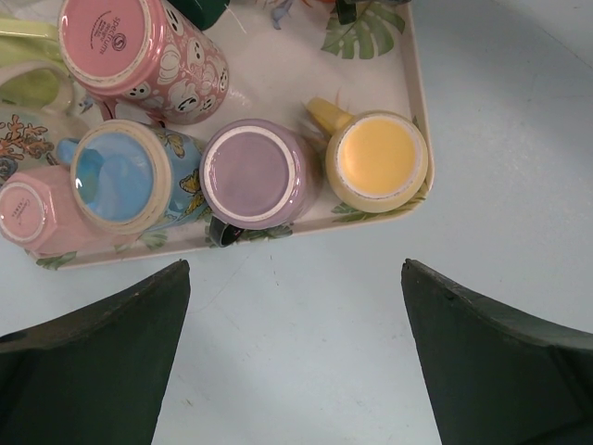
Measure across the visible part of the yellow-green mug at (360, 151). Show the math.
Physical size ~ 6.3 cm
Opposite edges: (326, 162), (420, 133)
Size in pixels = sqrt((420 - 326)**2 + (162 - 133)**2) = 98 px
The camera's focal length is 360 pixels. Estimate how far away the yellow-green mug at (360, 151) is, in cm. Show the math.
Depth = focal length * physical size / size in pixels = 360 * 6.3 / 98 = 23.1 cm
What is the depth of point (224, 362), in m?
0.38
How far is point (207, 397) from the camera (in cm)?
39.1
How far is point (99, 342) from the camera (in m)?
0.08
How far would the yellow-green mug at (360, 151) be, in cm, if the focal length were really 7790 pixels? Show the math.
Depth = focal length * physical size / size in pixels = 7790 * 6.3 / 98 = 500.8 cm
